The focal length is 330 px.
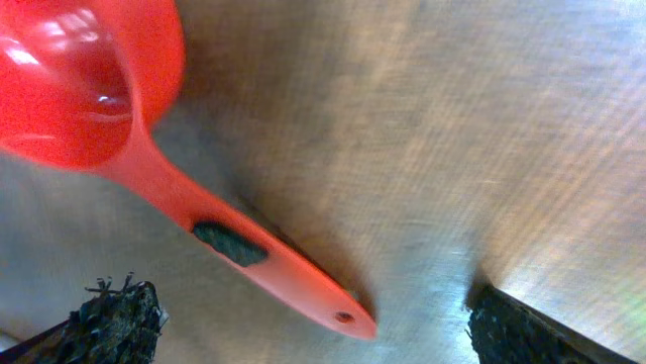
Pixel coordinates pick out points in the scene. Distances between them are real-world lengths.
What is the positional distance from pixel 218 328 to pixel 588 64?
15.4cm

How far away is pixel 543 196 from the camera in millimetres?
76

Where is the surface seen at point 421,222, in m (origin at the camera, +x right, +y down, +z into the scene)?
(0.027, 0.011, 0.089)

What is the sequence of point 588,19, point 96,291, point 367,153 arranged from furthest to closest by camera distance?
point 96,291 > point 367,153 > point 588,19

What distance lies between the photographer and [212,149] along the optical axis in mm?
96

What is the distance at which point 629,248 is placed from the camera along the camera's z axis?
77 millimetres

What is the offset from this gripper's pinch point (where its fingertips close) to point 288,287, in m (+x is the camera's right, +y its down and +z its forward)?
(-0.010, 0.000, 0.012)

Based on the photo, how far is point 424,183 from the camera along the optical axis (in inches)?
3.26

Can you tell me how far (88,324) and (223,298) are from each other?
0.07 meters

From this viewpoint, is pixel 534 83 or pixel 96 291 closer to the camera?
pixel 534 83

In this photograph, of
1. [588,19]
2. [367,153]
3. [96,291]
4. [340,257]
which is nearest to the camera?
[588,19]

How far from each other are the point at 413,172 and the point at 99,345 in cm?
8.2

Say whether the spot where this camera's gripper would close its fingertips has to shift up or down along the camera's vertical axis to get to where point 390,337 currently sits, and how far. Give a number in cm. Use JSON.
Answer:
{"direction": "down", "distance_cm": 2.1}

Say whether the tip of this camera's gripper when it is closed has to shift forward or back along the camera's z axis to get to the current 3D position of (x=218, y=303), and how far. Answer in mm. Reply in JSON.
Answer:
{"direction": "forward", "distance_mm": 40}

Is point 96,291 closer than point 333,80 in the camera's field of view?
No

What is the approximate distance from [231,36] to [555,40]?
0.07 m

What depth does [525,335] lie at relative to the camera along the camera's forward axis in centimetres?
7.2

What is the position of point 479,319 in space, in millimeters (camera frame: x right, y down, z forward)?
(45, 39, 92)

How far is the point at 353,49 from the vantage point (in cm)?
7.2

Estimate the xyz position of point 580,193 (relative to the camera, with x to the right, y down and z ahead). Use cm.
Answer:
(5.9, 0.3, 7.3)

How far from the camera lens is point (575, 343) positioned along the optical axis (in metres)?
0.06

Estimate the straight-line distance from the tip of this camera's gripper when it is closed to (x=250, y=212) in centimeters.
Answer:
3.4

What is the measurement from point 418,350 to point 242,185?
8.5cm

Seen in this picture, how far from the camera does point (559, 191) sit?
74 mm

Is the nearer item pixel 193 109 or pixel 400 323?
pixel 193 109

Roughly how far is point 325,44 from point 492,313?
0.08m

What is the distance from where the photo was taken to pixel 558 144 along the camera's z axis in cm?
7.0
